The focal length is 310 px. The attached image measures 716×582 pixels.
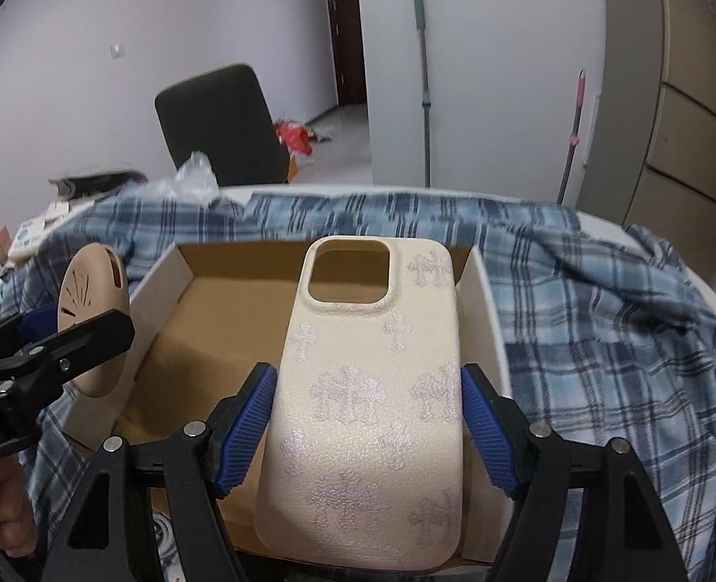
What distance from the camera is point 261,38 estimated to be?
1862 millimetres

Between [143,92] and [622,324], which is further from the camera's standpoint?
[143,92]

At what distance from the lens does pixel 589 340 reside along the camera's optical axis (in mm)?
169

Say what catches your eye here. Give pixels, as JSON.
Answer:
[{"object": "disc", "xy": [95, 287]}]

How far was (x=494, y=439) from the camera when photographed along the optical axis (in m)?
0.08

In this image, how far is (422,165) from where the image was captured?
122.3 centimetres

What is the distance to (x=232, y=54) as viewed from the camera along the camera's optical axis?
65.67 inches

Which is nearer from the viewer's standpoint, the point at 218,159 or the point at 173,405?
the point at 173,405

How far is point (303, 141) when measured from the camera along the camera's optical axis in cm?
225.2

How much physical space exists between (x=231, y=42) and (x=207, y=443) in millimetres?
2631

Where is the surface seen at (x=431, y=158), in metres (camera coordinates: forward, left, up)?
(1.183, -0.309, 0.559)

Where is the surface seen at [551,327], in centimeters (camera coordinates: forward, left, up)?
(18.6, -13.8, -2.7)

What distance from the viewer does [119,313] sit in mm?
101

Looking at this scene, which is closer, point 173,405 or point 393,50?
point 173,405

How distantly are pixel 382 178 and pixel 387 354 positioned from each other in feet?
4.44

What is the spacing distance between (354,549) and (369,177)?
2.17 metres

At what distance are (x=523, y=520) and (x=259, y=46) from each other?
2941 millimetres

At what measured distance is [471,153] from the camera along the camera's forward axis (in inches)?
43.61
